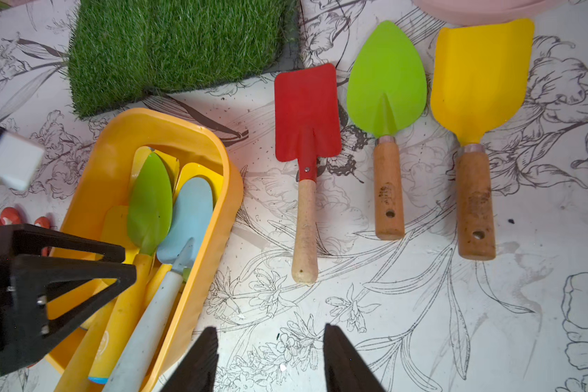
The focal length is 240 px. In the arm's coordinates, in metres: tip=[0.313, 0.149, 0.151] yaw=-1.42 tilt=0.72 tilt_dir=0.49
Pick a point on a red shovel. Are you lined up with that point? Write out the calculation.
Red shovel: at (305, 113)
Where the gripper would land if it went straight down: (313, 294)
Gap right in the picture ≈ -0.001 m
Gap up in the picture ≈ 0.169 m
Picture right, in the arm's axes = (cos(yaw), sin(yaw)) = (cos(-1.42), sin(-1.42)) = (0.150, -0.989)
Picture up, in the arm's axes = (-sin(yaw), cos(yaw)) = (0.989, 0.150)
Move = gap right × picture right + gap up × picture up = -0.001 × (0.150, -0.989) + 0.169 × (0.989, 0.150) = (0.167, 0.026) m
Target = tip + move = (0.313, 0.149) + (0.167, 0.026) = (0.480, 0.175) m
Length of the move = √(0.167² + 0.026²) = 0.169 m
Lined up (within 0.02 m)? 0.169 ≥ 0.02, so no
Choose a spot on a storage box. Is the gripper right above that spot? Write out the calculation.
Storage box: at (166, 117)
Where the gripper would land if it went straight down: (313, 294)
Gap right in the picture ≈ -0.127 m
Gap up in the picture ≈ 0.153 m
Picture right, in the arm's axes = (cos(yaw), sin(yaw)) = (cos(-1.42), sin(-1.42)) = (0.150, -0.989)
Picture up, in the arm's axes = (-sin(yaw), cos(yaw)) = (0.989, 0.150)
Move = gap right × picture right + gap up × picture up = -0.127 × (0.150, -0.989) + 0.153 × (0.989, 0.150) = (0.132, 0.149) m
Target = tip + move = (0.313, 0.149) + (0.132, 0.149) = (0.445, 0.298) m
Length of the move = √(0.132² + 0.149²) = 0.199 m
Lined up (within 0.02 m)? 0.199 ≥ 0.02, so no
